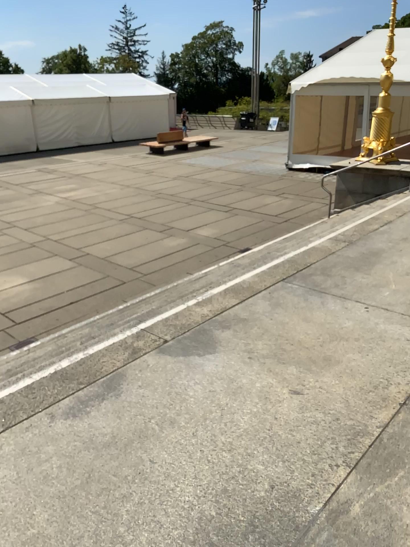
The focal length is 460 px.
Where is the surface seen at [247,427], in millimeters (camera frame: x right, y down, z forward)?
(209, 765, 2195)

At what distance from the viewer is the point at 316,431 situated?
7.08 ft

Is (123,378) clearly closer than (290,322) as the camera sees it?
Yes

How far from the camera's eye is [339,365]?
2.67m

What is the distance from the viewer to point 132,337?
3043 mm

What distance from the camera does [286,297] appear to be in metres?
3.57

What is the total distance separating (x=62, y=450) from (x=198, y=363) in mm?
929

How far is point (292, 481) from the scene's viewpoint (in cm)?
189

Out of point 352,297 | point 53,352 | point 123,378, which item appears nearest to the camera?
point 123,378

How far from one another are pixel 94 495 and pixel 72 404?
65 cm

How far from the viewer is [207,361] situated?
108 inches

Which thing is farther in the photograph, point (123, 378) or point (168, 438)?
point (123, 378)

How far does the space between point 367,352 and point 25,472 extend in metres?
1.97

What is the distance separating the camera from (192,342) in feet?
9.78

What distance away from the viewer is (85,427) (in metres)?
2.23

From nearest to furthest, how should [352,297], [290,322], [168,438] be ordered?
[168,438] < [290,322] < [352,297]

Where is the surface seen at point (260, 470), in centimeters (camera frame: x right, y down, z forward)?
(24, 86, 195)

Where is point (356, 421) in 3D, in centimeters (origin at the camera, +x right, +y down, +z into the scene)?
(74, 74, 222)

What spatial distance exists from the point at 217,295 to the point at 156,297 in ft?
1.60

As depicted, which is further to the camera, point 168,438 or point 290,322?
point 290,322

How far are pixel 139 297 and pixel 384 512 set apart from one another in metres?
2.35

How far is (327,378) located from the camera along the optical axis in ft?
8.37

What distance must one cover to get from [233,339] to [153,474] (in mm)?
1192
